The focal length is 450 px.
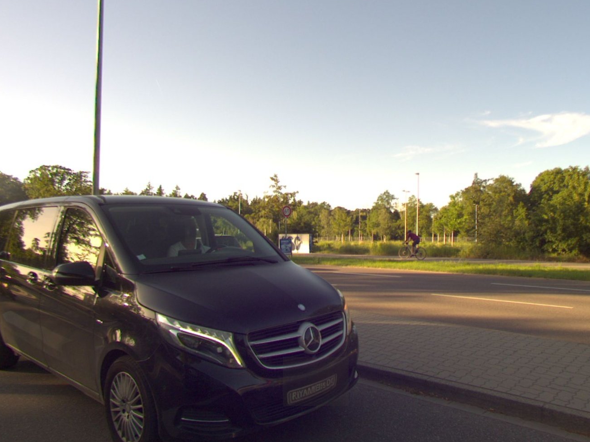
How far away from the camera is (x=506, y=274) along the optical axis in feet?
52.4

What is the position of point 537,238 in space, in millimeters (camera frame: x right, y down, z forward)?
(13213, 918, 23793)

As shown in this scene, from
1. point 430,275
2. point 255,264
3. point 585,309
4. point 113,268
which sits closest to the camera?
point 255,264

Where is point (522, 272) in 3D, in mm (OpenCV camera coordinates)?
(8221, 1805, 15800)

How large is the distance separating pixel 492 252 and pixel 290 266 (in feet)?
78.0

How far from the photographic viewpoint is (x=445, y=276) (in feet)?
51.7

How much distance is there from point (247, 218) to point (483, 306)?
596 centimetres

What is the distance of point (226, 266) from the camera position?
360cm

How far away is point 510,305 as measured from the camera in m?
8.64

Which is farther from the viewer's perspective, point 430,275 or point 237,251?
point 430,275

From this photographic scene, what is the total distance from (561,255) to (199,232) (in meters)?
23.4

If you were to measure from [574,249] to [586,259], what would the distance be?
2.91 ft

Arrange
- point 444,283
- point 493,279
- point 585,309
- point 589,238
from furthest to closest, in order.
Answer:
point 589,238 > point 493,279 > point 444,283 > point 585,309

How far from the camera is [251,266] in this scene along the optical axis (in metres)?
3.75

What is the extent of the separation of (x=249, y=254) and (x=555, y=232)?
79.9ft

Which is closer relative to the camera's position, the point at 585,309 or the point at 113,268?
the point at 113,268

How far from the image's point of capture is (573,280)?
1433cm

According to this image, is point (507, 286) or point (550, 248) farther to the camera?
point (550, 248)

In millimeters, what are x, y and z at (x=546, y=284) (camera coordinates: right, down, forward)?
(7402, 1813, 12846)

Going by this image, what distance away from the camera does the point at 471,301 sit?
9.21m

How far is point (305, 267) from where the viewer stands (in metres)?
4.02

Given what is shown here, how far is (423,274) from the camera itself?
16.5 meters

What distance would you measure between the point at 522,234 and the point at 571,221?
394 centimetres
